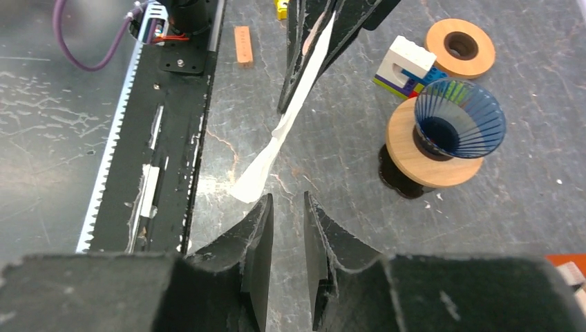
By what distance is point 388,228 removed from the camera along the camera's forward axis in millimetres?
415

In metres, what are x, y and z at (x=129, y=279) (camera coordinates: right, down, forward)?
(-0.018, 0.012, 0.032)

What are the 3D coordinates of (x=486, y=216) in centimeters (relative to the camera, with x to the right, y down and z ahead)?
(28.5, 7.3, 43.3)

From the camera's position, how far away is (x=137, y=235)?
15.08 inches

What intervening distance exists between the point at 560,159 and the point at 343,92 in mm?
366

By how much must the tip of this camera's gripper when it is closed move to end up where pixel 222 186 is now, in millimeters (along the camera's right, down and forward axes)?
(-94, 10, 267)

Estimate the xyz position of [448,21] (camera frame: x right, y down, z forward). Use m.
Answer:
(0.276, -0.256, 0.523)

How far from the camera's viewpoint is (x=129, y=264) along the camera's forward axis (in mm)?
33

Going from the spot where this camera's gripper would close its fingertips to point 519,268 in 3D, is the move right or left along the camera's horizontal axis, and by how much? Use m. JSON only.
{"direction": "right", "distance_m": 0.027}

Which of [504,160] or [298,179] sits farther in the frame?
[504,160]

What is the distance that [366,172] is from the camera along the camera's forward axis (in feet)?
1.446

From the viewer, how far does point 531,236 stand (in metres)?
0.429

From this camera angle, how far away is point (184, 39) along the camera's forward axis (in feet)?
1.566

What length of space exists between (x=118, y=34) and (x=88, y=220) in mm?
291

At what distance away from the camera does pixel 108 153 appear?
41.5cm

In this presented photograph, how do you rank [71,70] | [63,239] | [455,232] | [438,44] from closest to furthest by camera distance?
[63,239] < [455,232] < [71,70] < [438,44]

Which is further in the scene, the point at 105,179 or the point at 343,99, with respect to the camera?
the point at 343,99

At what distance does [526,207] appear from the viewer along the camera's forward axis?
1.454 feet

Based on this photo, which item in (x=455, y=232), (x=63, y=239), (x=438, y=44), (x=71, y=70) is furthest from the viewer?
(x=438, y=44)

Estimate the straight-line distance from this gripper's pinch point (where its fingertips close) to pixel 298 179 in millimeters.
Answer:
280

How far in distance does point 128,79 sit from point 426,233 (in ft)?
1.638

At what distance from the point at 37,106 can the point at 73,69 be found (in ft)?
0.247

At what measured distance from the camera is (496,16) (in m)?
0.575

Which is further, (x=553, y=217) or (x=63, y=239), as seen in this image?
(x=553, y=217)

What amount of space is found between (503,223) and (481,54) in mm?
284

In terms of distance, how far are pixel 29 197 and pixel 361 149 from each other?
17.99 inches

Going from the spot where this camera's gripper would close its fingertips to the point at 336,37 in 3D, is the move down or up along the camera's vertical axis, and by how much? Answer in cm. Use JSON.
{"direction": "up", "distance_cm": 8.4}
